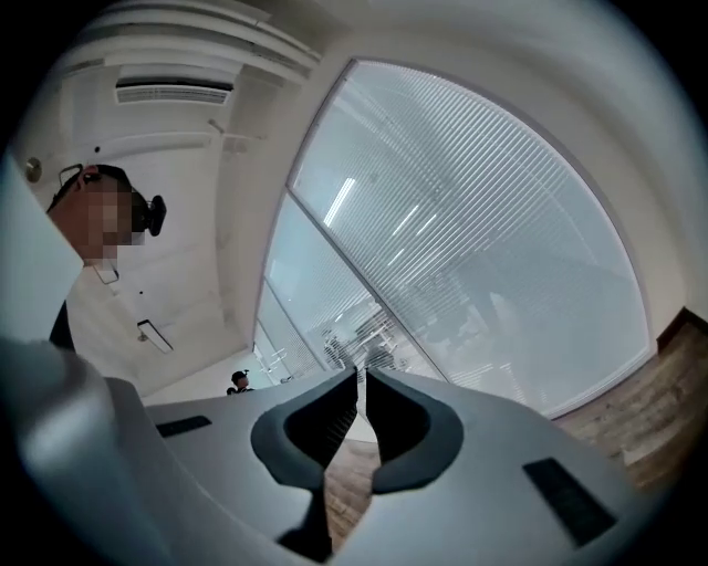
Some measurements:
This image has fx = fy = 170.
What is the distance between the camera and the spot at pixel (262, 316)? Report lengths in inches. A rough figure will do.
approx. 84 inches
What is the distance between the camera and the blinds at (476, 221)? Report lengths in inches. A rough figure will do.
approx. 20 inches
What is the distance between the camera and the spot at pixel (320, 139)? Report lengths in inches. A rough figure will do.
approx. 31 inches
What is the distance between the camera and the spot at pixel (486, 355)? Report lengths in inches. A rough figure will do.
approx. 23 inches
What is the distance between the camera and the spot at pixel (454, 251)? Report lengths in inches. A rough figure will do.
approx. 23 inches
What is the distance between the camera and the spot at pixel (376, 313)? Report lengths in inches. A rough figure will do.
approx. 35 inches
